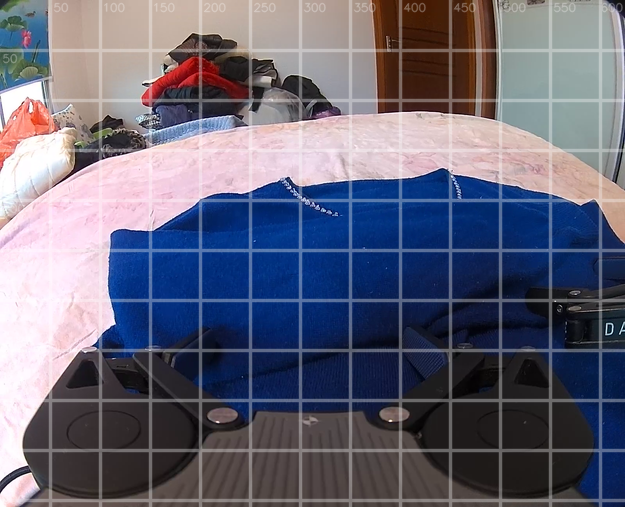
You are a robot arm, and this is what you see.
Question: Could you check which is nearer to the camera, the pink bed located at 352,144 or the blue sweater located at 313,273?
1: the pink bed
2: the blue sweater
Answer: 2

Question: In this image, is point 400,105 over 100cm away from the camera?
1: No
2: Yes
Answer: 2

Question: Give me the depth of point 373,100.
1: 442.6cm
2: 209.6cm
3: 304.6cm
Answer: 2

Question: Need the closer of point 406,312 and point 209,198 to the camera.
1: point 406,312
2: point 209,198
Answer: 1

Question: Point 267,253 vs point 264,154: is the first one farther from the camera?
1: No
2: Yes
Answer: 1

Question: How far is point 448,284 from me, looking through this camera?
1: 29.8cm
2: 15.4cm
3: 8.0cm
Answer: 2

